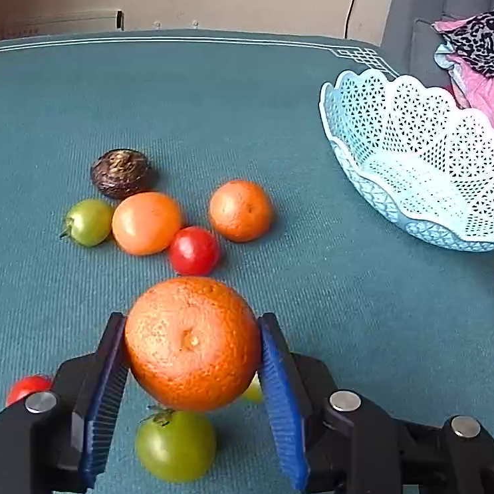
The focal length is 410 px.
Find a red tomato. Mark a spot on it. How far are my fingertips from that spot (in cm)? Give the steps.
Where the fingertips would meet: at (188, 331), depth ~ 13.1 cm
Red tomato: at (195, 250), depth ~ 22.8 cm
Forward = object depth - fingertip depth = 22.8 - 13.1 = 9.7 cm
Right of the fingertips ~ 0.4 cm
Down from the fingertips ~ -2.0 cm
Distance = sqrt(forward**2 + right**2 + down**2) = sqrt(9.7**2 + 0.4**2 + (-2.0)**2) = 9.9 cm
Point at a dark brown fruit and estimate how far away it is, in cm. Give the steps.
Location: (122, 173)
Edges: (93, 182), (149, 163)
Span in the image = sqrt((149 - 93)**2 + (182 - 163)**2) = 59 px
Physical span ~ 4.1 cm
Distance from the camera = focal length * physical span / span in the image = 410 * 4.1 / 59 = 28.5 cm
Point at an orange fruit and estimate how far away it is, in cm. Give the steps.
Location: (192, 338)
Edges: (180, 277), (206, 411)
Span in the image = sqrt((206 - 180)**2 + (411 - 277)**2) = 136 px
Physical span ~ 3.7 cm
Distance from the camera = focal length * physical span / span in the image = 410 * 3.7 / 136 = 11.2 cm
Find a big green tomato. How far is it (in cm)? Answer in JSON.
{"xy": [173, 443], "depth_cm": 15.1}
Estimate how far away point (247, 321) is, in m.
0.107
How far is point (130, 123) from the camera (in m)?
0.345
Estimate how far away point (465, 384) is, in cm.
19.9
